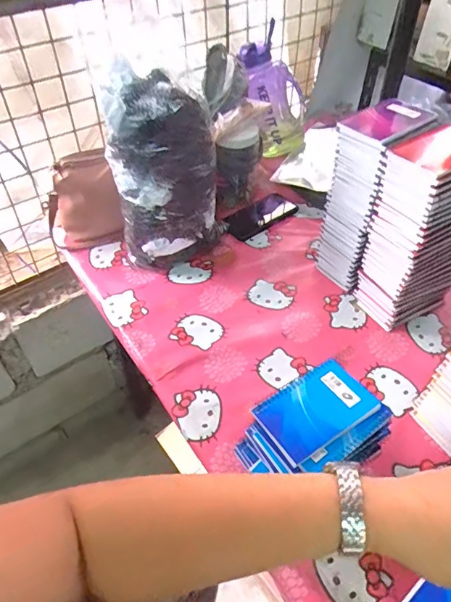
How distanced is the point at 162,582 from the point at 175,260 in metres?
0.59

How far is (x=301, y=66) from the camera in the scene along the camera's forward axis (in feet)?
3.85

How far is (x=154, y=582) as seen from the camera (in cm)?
30.5

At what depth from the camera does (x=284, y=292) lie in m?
0.81

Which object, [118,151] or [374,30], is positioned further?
[374,30]

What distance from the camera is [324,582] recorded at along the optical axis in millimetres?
499

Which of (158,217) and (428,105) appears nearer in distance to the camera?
(158,217)

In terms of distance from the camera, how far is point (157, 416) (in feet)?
4.55

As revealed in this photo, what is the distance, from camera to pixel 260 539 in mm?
293

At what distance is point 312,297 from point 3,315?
690 mm

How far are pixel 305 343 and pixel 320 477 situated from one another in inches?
16.20

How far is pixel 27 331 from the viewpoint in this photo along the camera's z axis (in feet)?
3.37

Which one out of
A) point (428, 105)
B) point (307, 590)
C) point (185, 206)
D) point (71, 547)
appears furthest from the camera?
point (428, 105)

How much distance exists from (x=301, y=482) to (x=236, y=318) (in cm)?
45.8

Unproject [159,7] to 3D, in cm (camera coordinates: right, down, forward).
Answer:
(-13.3, -59.5, 91.4)

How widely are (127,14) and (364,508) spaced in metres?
0.93

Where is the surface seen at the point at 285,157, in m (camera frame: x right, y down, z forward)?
(0.143, -0.344, 1.076)

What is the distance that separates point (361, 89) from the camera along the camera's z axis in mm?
1279

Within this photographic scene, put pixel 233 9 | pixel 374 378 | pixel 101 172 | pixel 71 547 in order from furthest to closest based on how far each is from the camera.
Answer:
pixel 233 9 > pixel 101 172 > pixel 374 378 > pixel 71 547

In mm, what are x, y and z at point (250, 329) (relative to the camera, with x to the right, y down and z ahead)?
(41, 47, 746)

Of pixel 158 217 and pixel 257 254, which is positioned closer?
pixel 158 217

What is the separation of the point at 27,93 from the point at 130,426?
0.94m

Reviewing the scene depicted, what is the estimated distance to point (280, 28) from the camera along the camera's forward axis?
3.531 feet
